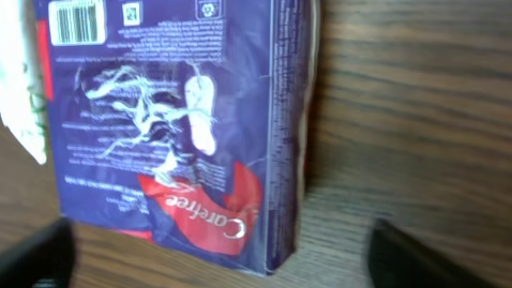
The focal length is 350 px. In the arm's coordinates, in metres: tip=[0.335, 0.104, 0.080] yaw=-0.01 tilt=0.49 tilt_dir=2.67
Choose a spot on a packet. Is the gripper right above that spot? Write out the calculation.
Packet: pixel (178, 43)
Spot straight below the gripper: (263, 185)
Offset right in the image ≈ -0.036 m
Offset up in the image ≈ 0.051 m
Image right, in the arm's axes = (cos(yaw), sin(yaw)) = (cos(-0.01), sin(-0.01)) = (1.000, -0.010)
Image up, in the arm's axes = (-sin(yaw), cos(yaw)) = (0.010, 1.000)
Move = offset right · image right + offset up · image up = -0.036 · (1.000, -0.010) + 0.051 · (0.010, 1.000) = (-0.035, 0.051) m
Target = tip + move = (0.335, 0.104) + (-0.035, 0.051) = (0.300, 0.155) m
Length of the move = √((-0.035)² + 0.051²) = 0.062 m
Lined up (within 0.02 m)? 0.062 ≥ 0.02, so no
